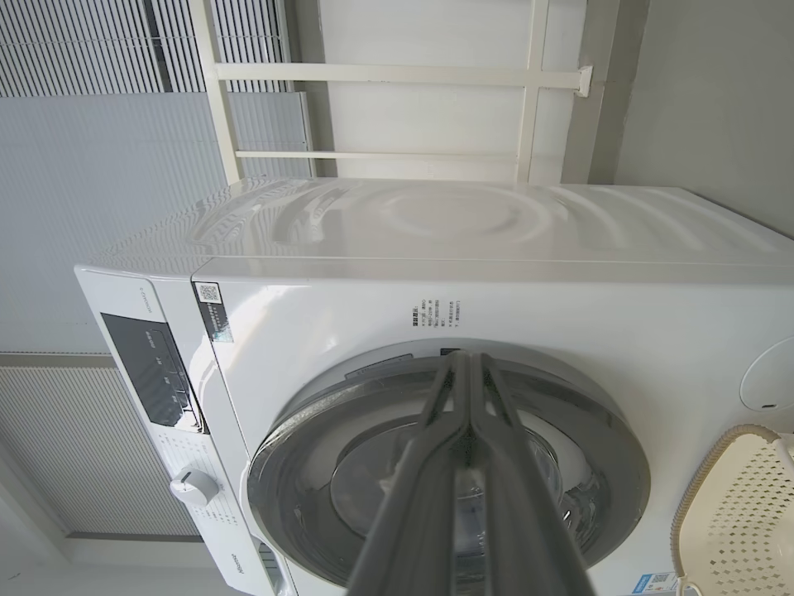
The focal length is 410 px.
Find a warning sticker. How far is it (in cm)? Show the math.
Position in the image: (437, 313)
Opposite edges: (412, 313), (461, 313)
Size in pixels = 461 − 412 = 49 px
Real size ≈ 4.6 cm
Distance from the camera = focal length × real size ÷ size in pixels = 410 × 4.6 ÷ 49 = 38.5 cm
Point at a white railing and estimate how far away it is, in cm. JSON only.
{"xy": [533, 77], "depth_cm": 97.4}
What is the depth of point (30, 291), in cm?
134.8
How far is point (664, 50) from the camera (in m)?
0.812
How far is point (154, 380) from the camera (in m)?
0.427
